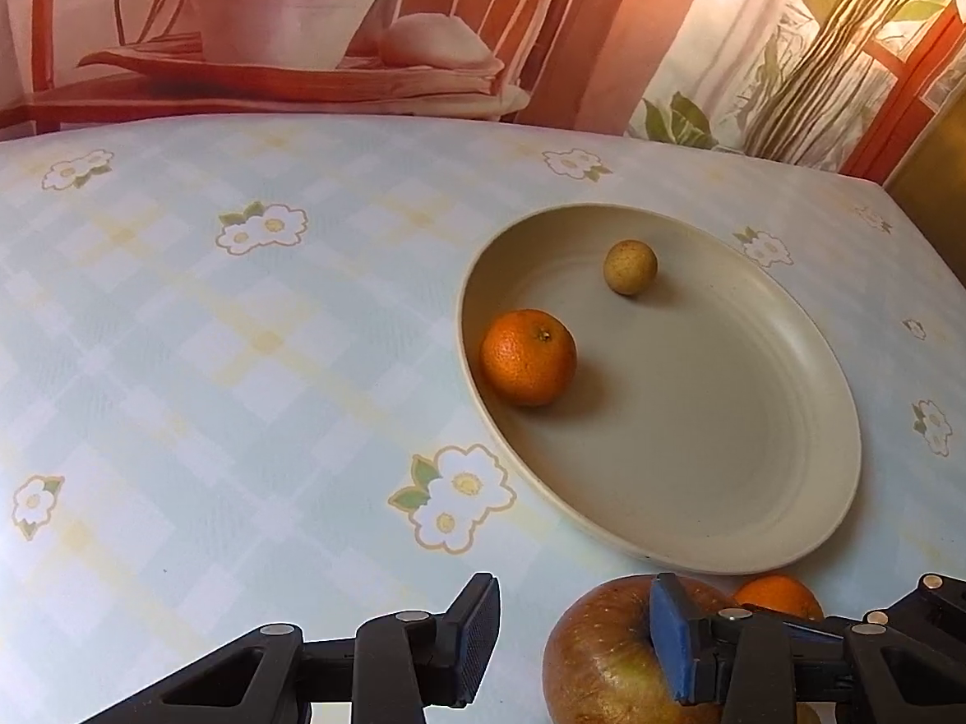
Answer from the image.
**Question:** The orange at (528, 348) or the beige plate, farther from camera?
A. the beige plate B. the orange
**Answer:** A.

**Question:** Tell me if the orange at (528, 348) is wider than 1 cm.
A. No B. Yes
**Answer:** B.

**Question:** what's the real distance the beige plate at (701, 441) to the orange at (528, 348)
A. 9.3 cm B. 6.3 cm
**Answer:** A.

